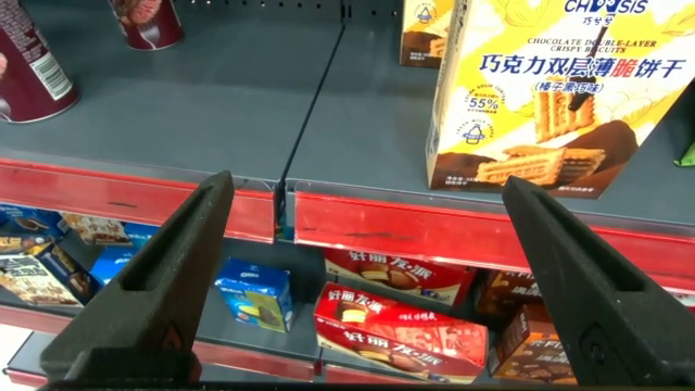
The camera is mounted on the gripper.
Question: To get the red pack seen at <402, 326> over to the yellow-and-brown biscuit box seen at <544, 98>, would it have to move closer to the camera or farther from the camera?
Answer: Closer

Question: Quick one: is the blue pack seen at <255, 298> closer to the lens than the yellow-and-brown biscuit box seen at <544, 98>, or farther?
Answer: Farther

Question: From the camera's view, compared with the yellow-and-brown biscuit box seen at <544, 98>, is the blue pack seen at <255, 298> right or left?
Answer: Left

Question: Which way along the image's horizontal axis does the blue pack seen at <255, 298> need to go to meet the red pack seen at <402, 326>? Reply with left or right.
Answer: Right

Question: Which way does the blue pack seen at <255, 298> have to go in the picture to reach the yellow-and-brown biscuit box seen at <544, 98>? Up or down?
Answer: Up

Question: Down or up in the picture: which way must the yellow-and-brown biscuit box seen at <544, 98> go to end up at the red pack seen at <402, 326>?
Answer: Down

